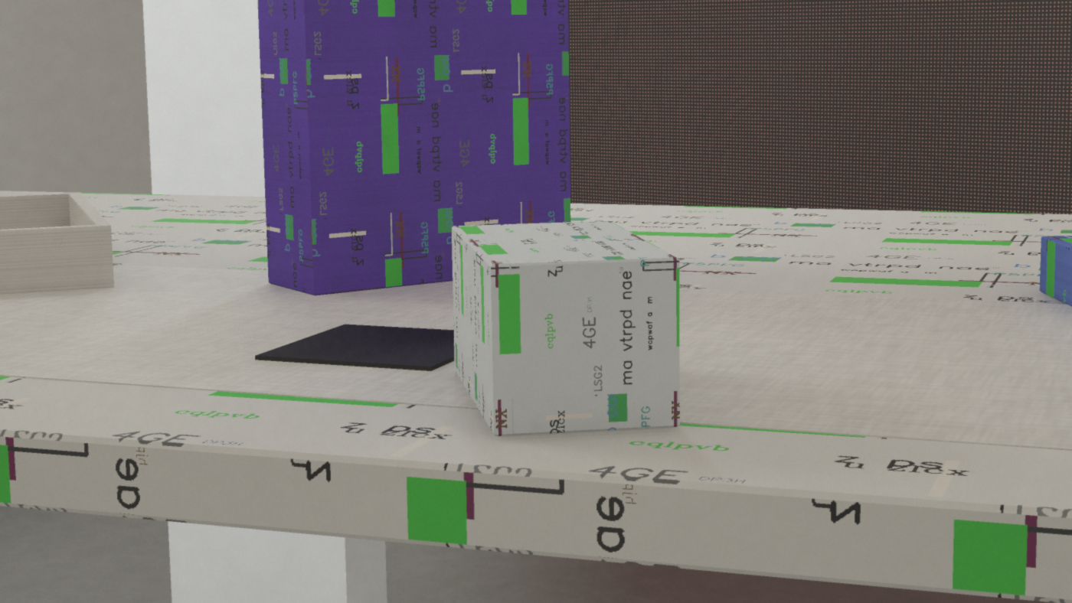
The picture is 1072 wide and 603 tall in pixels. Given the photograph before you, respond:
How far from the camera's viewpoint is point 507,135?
40.92 inches

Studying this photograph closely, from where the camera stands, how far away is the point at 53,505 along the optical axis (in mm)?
669

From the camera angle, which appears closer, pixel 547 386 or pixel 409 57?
pixel 547 386

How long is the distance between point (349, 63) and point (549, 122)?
135 mm

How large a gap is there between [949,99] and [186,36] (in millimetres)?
2395

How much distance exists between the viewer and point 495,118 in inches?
40.70

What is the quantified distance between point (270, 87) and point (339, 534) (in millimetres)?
432

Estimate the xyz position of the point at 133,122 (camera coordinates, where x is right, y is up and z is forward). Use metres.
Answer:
(-0.892, 0.396, 3.997)

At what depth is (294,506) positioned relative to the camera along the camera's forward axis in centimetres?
63.4

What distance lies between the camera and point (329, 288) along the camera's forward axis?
38.92 inches

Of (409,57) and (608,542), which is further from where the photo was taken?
(409,57)

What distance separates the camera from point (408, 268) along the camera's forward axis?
101.4 cm

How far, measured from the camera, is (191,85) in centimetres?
251.5

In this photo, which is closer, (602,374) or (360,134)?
(602,374)

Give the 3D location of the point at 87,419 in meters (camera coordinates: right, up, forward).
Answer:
(-0.171, -0.045, 0.689)

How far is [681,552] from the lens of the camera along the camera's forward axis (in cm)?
58.8

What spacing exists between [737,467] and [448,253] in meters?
0.449
